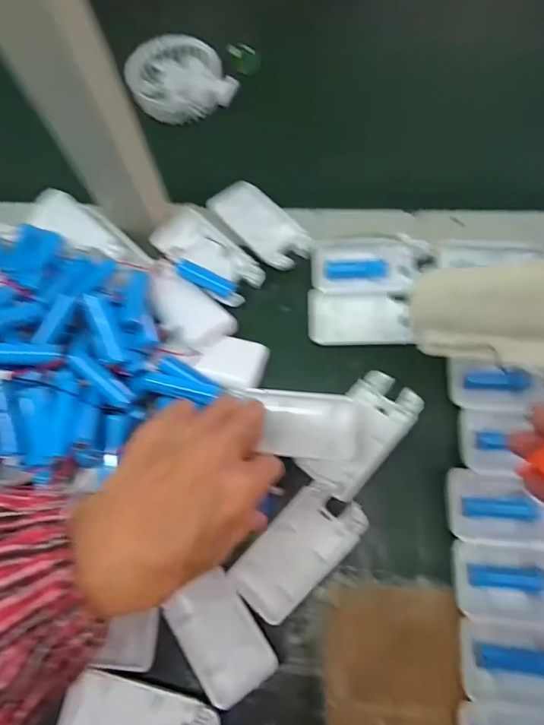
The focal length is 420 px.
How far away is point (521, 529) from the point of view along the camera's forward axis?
276 millimetres

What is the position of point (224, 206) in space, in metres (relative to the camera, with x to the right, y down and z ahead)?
(-0.042, -0.138, 0.374)

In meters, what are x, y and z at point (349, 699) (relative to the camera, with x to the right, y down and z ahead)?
(0.049, 0.214, 0.269)

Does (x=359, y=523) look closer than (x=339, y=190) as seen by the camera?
Yes

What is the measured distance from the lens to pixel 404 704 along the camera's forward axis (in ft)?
0.87

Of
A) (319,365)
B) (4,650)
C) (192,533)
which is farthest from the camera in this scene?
(319,365)

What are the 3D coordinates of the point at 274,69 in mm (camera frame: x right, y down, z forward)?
(3, -321, 465)

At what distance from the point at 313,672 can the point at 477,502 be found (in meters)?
0.16

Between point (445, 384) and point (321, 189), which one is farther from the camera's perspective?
point (321, 189)

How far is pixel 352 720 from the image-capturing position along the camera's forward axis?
26.6 cm

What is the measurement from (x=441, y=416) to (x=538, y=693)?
17.4cm

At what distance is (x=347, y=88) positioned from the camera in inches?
18.76

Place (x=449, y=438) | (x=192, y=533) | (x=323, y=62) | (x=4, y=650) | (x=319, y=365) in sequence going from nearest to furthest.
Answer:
1. (x=4, y=650)
2. (x=192, y=533)
3. (x=449, y=438)
4. (x=319, y=365)
5. (x=323, y=62)

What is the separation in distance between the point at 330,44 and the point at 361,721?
0.60 meters

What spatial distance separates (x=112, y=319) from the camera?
0.943ft

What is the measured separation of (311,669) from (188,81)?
518mm

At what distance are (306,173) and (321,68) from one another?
107 mm

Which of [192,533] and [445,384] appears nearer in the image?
[192,533]

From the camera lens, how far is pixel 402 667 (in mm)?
273

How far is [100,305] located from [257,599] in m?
0.22

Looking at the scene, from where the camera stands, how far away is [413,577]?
0.943 feet

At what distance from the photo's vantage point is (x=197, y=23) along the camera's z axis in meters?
0.43

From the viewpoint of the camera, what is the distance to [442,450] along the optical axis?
310mm
